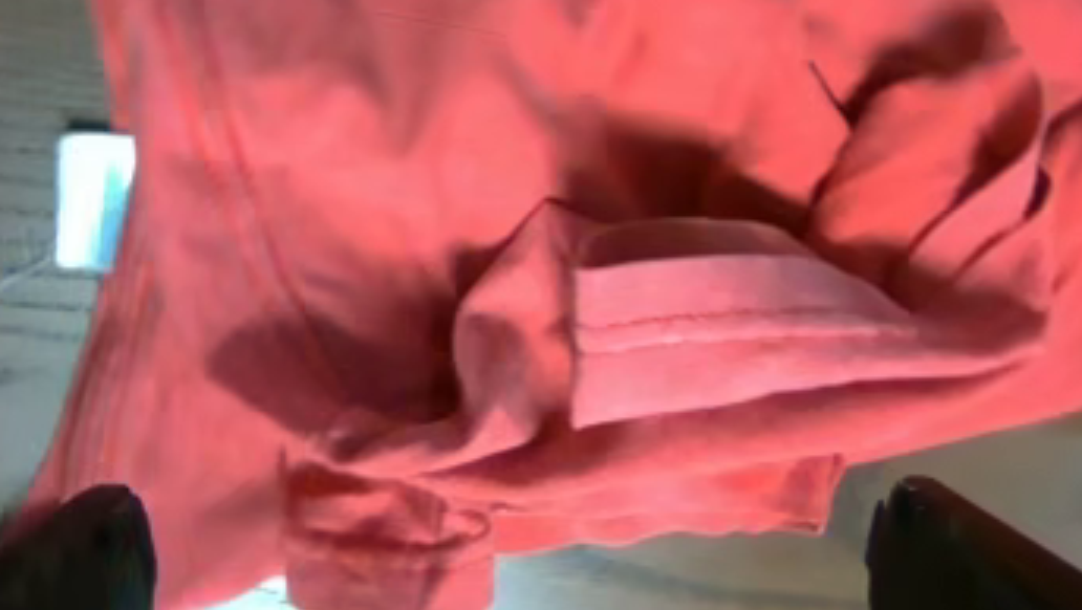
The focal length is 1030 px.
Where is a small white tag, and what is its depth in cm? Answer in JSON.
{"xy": [99, 155], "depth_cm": 23.3}
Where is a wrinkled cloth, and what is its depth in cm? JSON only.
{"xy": [677, 202], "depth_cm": 25.3}
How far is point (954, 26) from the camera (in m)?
0.267
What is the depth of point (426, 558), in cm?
24.3
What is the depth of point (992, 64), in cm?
26.6
